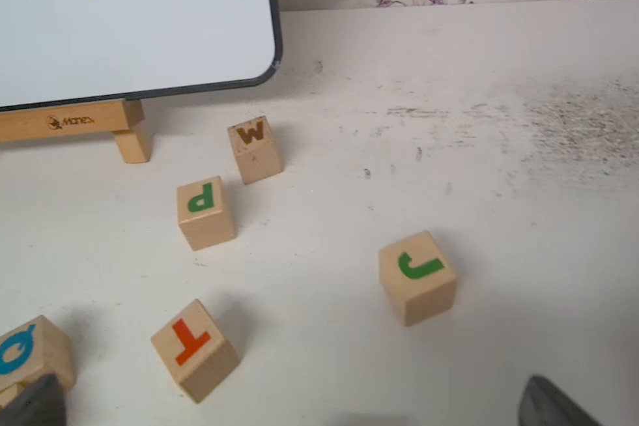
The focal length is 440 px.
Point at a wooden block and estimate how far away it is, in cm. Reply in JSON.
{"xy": [197, 353], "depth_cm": 21.1}
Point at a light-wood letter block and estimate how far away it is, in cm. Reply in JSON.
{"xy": [32, 350], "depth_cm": 22.6}
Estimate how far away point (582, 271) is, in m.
0.24
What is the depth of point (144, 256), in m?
0.29
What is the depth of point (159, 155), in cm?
35.7
